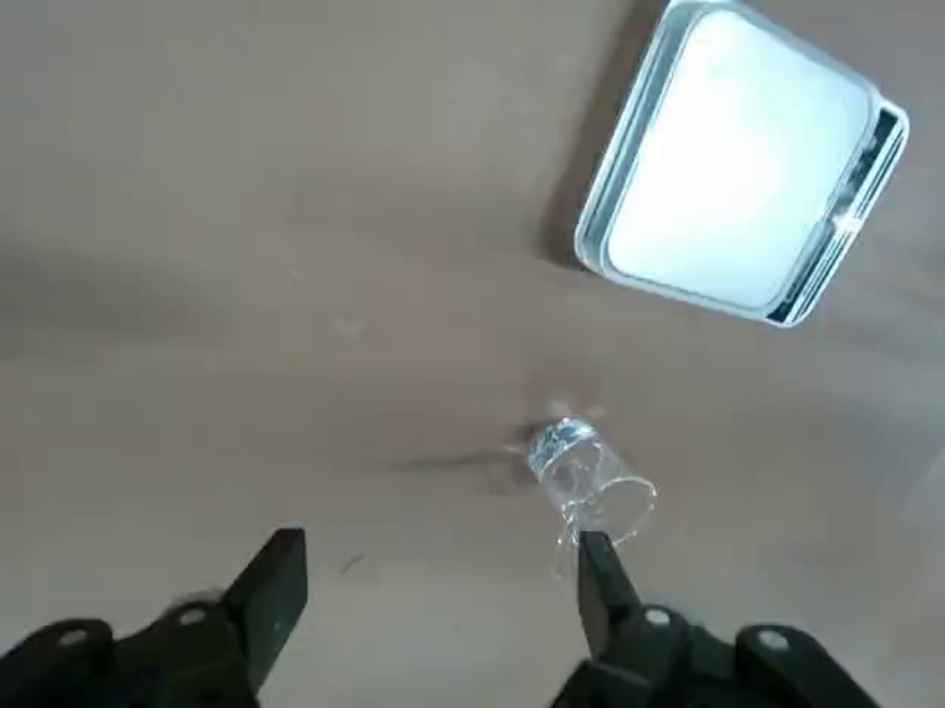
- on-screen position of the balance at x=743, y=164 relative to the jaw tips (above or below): above
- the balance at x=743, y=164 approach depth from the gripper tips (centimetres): 17.6
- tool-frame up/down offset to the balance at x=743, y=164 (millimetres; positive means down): -138
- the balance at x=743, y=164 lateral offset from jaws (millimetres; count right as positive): 152
